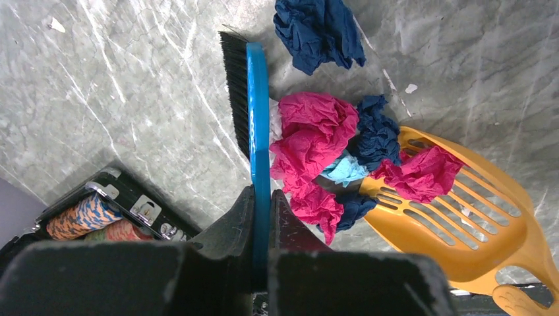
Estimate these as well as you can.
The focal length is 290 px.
Q1. Which lies at the greater depth: point (169, 164) or the small blue hand brush seen at (257, 112)? Tell me briefly.
A1. Point (169, 164) is more distant.

Q2. Depth estimate for the orange slotted scoop seen at (461, 224), please. (Unit: meters) A rough figure will do. Tell me briefly.
A2. Roughly 0.24m from the viewpoint.

Q3. Not the pixel distance, the real one: how far is the small blue hand brush seen at (257, 112) from the paper scraps seen at (316, 135) in meters? A rough figure will do. Tell me briefly.
A3. Close to 0.08m.

Q4. what depth is the paper scraps seen at (316, 135) at
(Unit: meters) A rough figure will do. Tell me briefly.
A4. The camera is 0.18m from the paper scraps seen at (316, 135).

Q5. Less than 0.091m between the lens and point (434, 84)? Yes or no?
A5. No

Q6. Check if point (412, 207) is closer to camera than point (374, 14). Yes or no?
A6. No

